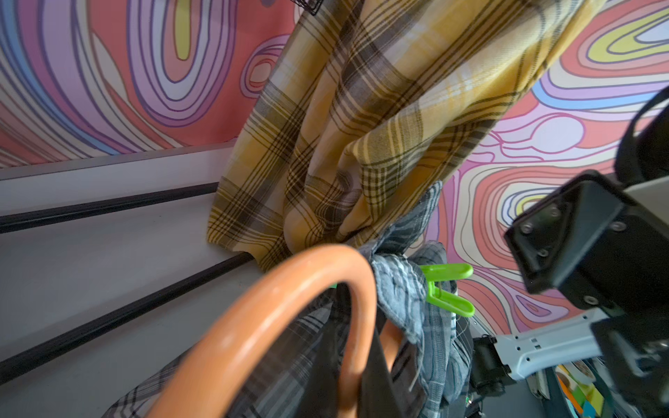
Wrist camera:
depth to the spot at pixel [474, 210]: 685 millimetres
the spot at pixel [474, 210] / the spot at pixel [520, 220] distance: 559 millimetres
straight-line distance the spot at pixel [417, 160] to the spot at pixel [393, 355]: 215 millimetres
distance from camera to the spot at pixel [339, 25]: 343 millimetres
lens-to-spot at pixel [393, 355] distance: 98 millimetres
depth at the spot at pixel [295, 398]: 90 millimetres
the spot at pixel [488, 265] distance from lens: 709 millimetres
